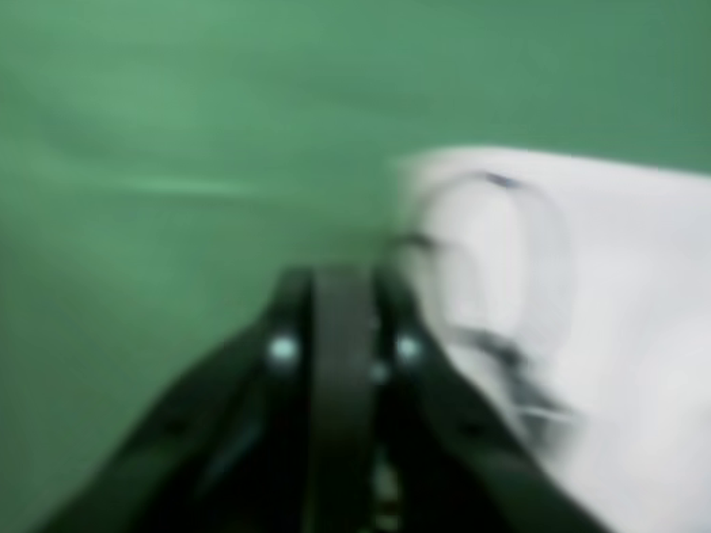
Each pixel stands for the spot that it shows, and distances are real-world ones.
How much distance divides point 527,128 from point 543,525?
16.8cm

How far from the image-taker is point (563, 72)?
0.23 metres

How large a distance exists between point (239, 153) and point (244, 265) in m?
0.03

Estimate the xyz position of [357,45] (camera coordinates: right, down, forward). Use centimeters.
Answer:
(0.0, -6.0, 21.1)

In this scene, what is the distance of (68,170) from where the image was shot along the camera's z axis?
0.18m

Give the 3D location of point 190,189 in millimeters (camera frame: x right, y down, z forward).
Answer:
(-42, -19, 189)

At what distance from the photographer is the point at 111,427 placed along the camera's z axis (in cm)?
16.8

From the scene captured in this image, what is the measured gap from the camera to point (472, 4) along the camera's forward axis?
0.739 feet

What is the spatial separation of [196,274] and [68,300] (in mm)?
31

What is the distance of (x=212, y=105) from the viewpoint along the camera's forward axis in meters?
0.20

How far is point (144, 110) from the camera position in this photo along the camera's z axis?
191 millimetres

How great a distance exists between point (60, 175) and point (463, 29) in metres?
0.12

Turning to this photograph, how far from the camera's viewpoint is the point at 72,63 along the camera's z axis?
18.9 cm

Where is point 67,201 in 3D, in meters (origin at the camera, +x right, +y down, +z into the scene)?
(-0.070, -0.015, 0.180)

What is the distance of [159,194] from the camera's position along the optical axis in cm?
18.7

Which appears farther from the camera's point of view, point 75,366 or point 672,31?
point 672,31

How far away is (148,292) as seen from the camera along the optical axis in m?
0.18

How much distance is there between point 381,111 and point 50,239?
3.67 inches
